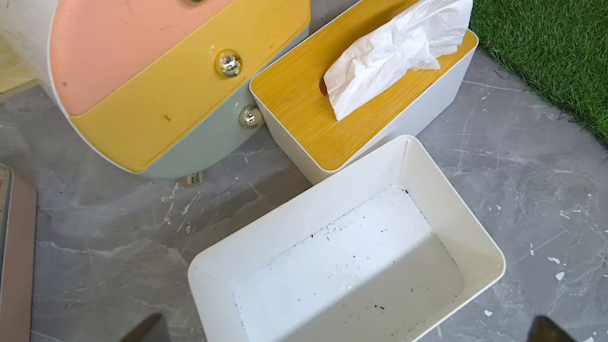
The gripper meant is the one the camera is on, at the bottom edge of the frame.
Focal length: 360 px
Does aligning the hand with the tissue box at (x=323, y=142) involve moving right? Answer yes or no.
No.
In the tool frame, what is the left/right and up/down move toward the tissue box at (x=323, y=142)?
It's 1.7 centimeters left and 6.6 centimeters down in the gripper's frame.
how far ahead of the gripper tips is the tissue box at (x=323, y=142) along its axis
The tissue box at (x=323, y=142) is 21.7 centimeters ahead.
